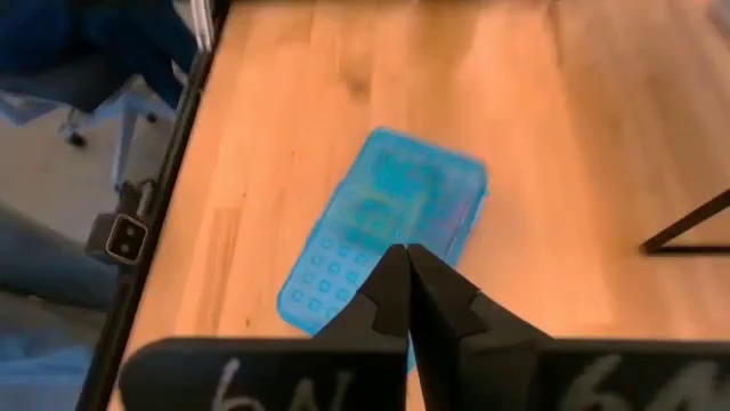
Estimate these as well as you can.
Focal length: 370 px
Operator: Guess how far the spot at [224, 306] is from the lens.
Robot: 369mm
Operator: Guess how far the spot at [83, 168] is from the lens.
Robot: 1373mm
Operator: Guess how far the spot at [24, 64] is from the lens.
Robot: 990mm
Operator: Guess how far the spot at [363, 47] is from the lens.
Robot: 523mm
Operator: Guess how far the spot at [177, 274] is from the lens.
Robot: 388mm
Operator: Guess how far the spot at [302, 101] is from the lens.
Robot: 481mm
